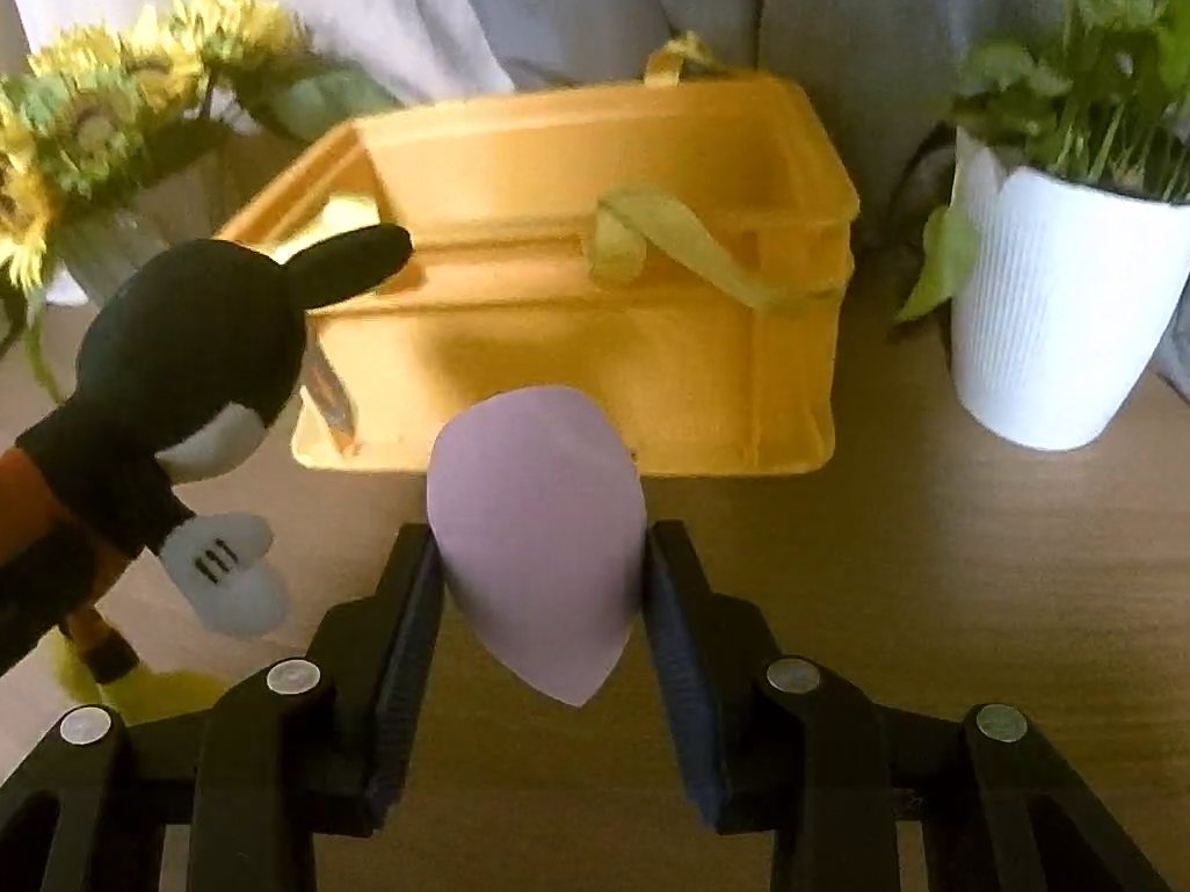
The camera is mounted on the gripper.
In the real world, how wide is the pink egg-shaped sponge? Use a full sentence. A gripper closing on the pink egg-shaped sponge needs an opening of about 3.2 centimeters.
Which of the pink egg-shaped sponge and the box is the camera farther from? Use a full sentence. Of the pink egg-shaped sponge and the box, the one sitting further away is the box.
the depth at the wooden table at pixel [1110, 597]? Use a full sentence. From the look of it, the wooden table is 23.2 centimeters from the camera.
